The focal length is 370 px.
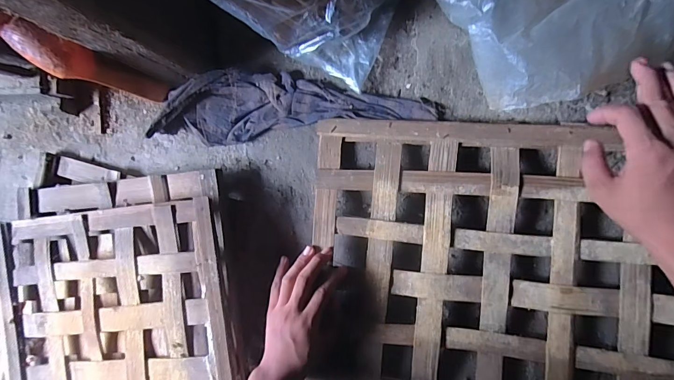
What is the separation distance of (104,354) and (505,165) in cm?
57.6

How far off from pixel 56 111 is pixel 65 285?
0.816 feet

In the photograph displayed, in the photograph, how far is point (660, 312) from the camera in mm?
393

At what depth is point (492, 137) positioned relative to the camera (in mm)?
423

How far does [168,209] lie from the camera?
46.7 centimetres

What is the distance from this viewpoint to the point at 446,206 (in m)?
0.437

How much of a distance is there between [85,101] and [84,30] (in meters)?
0.244

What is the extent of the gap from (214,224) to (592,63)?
45.1 cm

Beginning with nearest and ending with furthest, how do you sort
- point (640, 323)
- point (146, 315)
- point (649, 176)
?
point (649, 176) → point (640, 323) → point (146, 315)

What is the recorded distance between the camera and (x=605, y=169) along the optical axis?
0.336 meters

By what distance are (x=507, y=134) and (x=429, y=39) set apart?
0.474 ft

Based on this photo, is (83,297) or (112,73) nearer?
(112,73)

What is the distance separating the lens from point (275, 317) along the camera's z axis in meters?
0.461

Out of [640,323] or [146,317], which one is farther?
[146,317]

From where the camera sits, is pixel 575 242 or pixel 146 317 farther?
pixel 146 317

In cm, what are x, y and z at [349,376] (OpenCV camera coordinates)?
(1.6, 23.3, 45.9)

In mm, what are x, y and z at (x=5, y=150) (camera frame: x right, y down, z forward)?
(-534, -64, 588)

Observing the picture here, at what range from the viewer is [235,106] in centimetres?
48.0

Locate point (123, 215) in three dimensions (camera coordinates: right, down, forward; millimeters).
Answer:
(-282, 34, 482)

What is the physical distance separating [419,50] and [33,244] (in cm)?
58.0

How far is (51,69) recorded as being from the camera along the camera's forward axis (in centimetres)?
36.8

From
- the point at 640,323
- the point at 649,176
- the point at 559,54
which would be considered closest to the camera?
the point at 649,176

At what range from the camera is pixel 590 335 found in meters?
0.420
